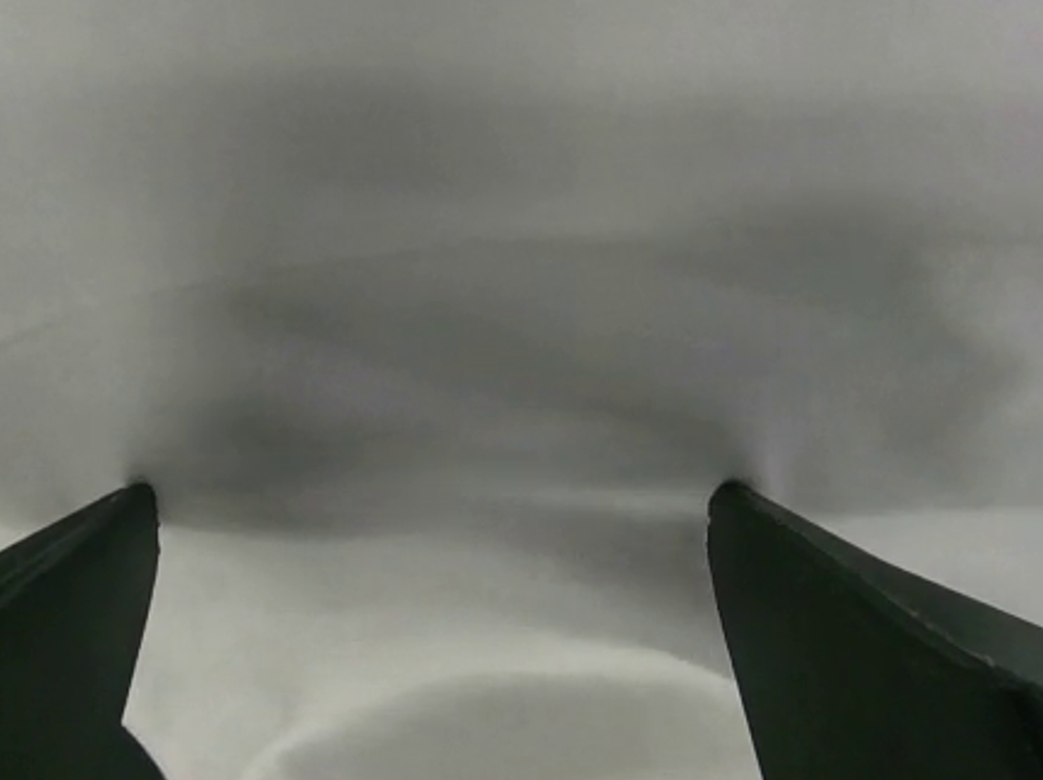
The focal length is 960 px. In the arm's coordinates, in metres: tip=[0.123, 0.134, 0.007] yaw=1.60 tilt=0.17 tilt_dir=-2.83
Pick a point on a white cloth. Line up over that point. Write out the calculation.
White cloth: pixel (446, 181)
Where the gripper would land: (432, 488)
Error right in the picture ≈ 0.003 m
Error up in the picture ≈ 0.056 m
Picture right, in the arm's axes = (cos(yaw), sin(yaw)) = (cos(1.60), sin(1.60)) = (-0.029, 1.000)
Picture up, in the arm's axes = (-sin(yaw), cos(yaw)) = (-1.000, -0.029)
Move = error right · picture right + error up · picture up = 0.003 · (-0.029, 1.000) + 0.056 · (-1.000, -0.029) = (-0.056, 0.001) m
Goal = tip + move = (0.123, 0.134) + (-0.056, 0.001) = (0.067, 0.135) m
Distance to move = √((-0.056)² + 0.001²) = 0.056 m
Already lined up (within 0.02 m)? 0.056 ≥ 0.02, so no
